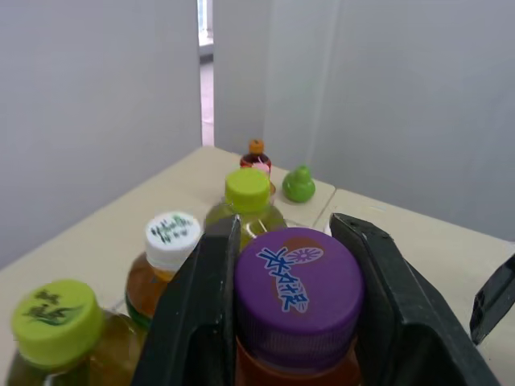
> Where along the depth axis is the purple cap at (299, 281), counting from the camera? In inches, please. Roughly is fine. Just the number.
3
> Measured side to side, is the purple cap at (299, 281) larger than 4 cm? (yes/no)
No.
